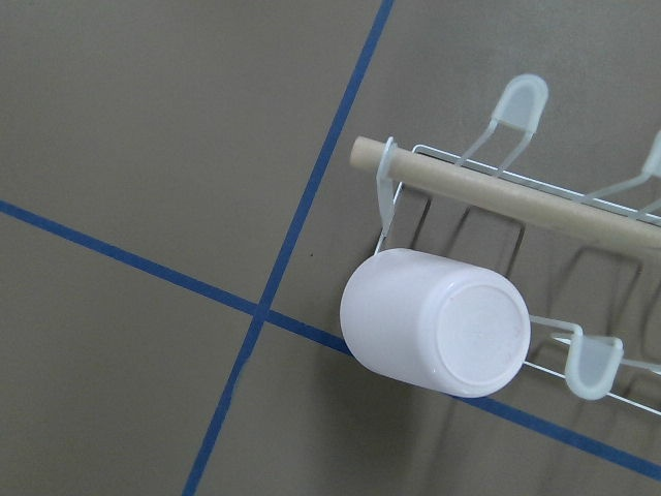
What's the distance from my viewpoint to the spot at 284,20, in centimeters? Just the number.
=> 41
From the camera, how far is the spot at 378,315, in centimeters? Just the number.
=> 23
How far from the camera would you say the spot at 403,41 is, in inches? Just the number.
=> 15
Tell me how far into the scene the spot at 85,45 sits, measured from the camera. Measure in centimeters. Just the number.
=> 43
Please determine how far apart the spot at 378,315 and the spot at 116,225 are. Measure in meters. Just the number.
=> 0.27
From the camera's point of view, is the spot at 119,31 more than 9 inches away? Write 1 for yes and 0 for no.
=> 1
